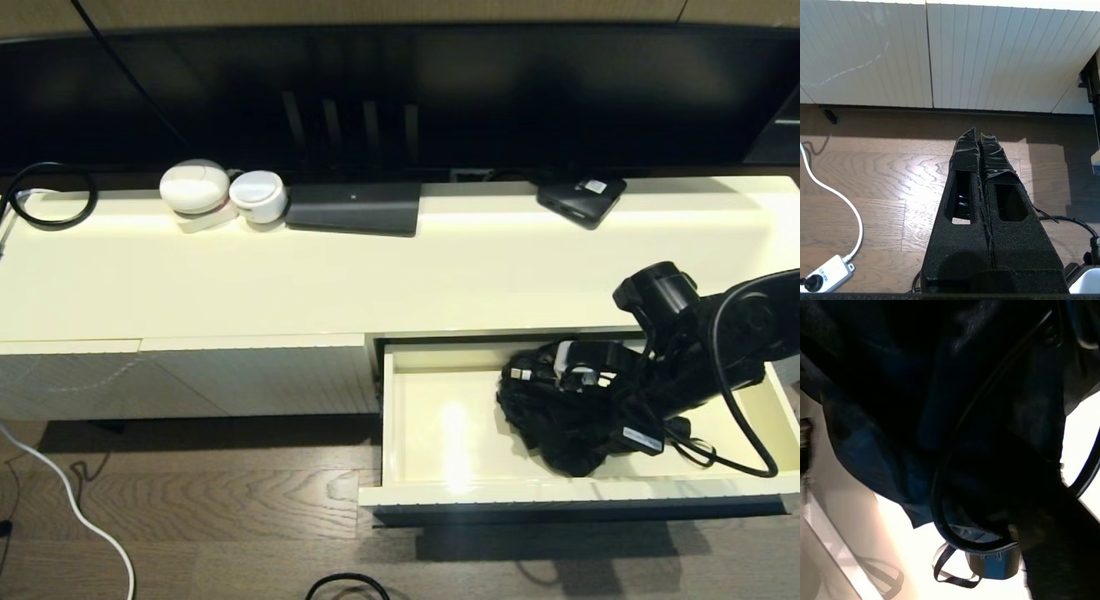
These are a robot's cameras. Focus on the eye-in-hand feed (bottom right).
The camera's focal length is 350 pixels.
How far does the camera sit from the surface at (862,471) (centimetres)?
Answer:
12.6 cm
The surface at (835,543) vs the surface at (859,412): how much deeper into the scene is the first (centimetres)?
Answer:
6.9 cm
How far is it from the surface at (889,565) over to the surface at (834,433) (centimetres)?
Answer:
14.9 cm
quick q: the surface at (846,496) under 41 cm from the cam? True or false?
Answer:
true
